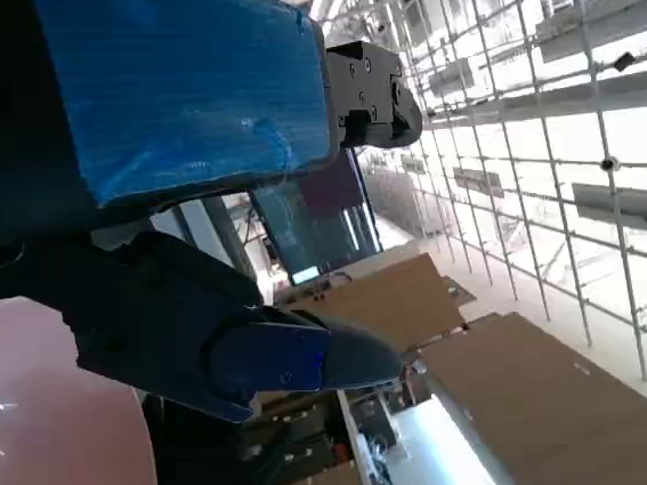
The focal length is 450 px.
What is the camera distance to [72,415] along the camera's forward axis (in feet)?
0.917

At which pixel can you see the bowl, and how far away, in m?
(55, 427), 0.271 m

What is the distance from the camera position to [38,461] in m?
0.260

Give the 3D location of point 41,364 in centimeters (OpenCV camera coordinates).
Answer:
(-16.2, 7.0, 26.0)

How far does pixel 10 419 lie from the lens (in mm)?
250

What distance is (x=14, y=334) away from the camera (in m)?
0.242

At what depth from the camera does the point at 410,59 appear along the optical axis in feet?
15.674

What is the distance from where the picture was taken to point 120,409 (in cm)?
30.7

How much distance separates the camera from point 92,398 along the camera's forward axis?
0.292 m

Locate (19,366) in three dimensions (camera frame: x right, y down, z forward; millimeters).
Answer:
(-167, 69, 250)

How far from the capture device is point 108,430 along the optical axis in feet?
0.976
